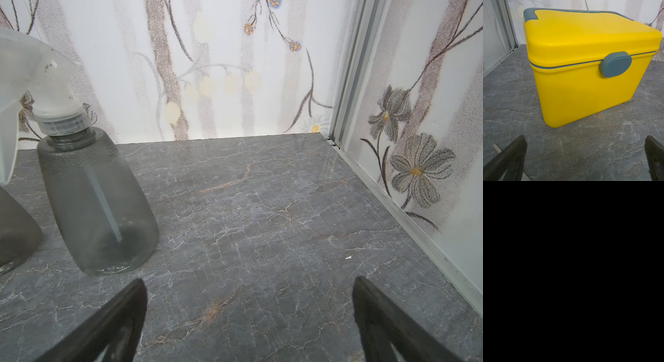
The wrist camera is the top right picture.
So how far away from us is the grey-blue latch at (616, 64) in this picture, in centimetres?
~14.8 centimeters.
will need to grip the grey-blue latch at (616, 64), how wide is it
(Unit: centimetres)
~4.5 centimeters.
